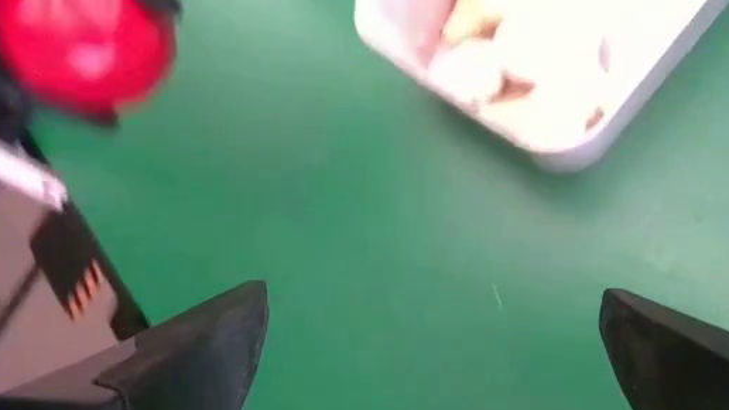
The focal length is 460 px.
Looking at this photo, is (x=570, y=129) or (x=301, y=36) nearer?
(x=570, y=129)

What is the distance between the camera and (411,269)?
282 mm

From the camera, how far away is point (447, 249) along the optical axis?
0.27 meters

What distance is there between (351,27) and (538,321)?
0.24m

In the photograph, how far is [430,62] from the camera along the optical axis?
29.3 cm

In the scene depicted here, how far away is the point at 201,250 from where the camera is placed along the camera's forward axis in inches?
14.51

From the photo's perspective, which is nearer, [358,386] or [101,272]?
[358,386]

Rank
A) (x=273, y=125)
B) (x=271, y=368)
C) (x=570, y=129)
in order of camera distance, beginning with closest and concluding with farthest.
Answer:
(x=570, y=129), (x=271, y=368), (x=273, y=125)

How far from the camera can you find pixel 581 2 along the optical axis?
0.718ft

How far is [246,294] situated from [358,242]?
0.681 feet

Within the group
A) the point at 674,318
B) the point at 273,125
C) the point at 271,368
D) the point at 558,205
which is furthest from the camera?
the point at 273,125

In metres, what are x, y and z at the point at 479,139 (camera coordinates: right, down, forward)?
(0.070, -0.040, 0.276)

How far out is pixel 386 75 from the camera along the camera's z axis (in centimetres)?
31.6

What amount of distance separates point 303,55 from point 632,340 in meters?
0.32

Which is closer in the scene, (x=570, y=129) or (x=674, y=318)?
(x=674, y=318)

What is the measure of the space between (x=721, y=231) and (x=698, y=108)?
0.06 m

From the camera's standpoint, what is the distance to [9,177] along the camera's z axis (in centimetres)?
46.1

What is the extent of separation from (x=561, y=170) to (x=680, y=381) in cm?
18.3

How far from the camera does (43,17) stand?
185 mm

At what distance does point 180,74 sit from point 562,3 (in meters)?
0.33

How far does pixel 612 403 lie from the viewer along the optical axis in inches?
8.59

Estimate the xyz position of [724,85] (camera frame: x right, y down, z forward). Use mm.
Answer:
(181, -60, 219)

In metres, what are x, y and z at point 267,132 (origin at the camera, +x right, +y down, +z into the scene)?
(-0.073, -0.055, 0.358)
